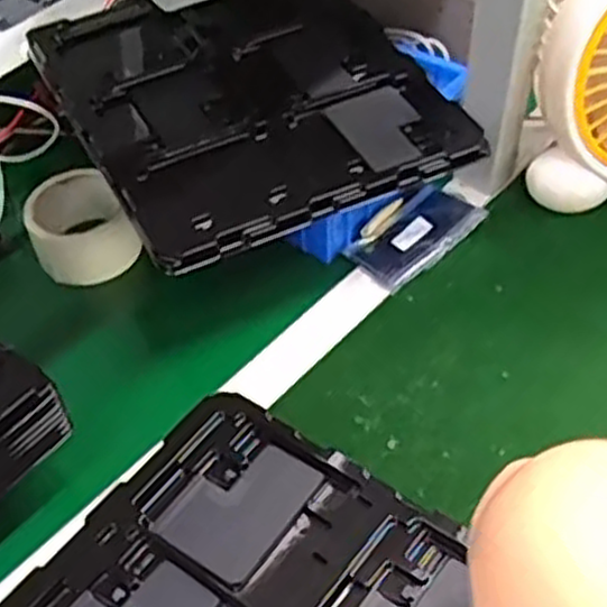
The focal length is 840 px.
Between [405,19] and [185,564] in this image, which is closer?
[185,564]

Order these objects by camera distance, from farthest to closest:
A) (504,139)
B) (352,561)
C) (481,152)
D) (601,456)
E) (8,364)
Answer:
1. (504,139)
2. (481,152)
3. (8,364)
4. (352,561)
5. (601,456)

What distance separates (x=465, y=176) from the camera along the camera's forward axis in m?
0.775

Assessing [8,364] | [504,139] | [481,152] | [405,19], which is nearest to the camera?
[8,364]

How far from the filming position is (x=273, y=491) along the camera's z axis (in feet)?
1.637

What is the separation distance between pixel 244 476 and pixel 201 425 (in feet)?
0.144

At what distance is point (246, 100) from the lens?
0.711m

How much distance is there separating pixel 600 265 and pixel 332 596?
400 millimetres

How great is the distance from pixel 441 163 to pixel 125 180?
245mm

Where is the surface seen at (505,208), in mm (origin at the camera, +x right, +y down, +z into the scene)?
(173, -80, 751)

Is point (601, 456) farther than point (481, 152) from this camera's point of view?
No

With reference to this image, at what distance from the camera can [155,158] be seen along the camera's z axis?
2.170 ft

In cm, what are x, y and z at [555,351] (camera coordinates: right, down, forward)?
(19.2, 3.8, 65.2)

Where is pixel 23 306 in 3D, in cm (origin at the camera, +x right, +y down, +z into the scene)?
(-25.8, 0.3, 76.4)

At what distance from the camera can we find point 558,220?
0.747 metres

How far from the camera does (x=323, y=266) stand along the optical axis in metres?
0.727

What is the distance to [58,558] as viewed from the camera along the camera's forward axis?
1.537 feet

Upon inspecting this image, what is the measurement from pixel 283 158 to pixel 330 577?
1.123ft

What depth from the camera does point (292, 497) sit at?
1.625 feet

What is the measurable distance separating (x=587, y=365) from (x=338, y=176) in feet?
0.772

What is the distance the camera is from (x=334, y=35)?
0.777m

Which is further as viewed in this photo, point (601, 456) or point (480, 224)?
point (480, 224)
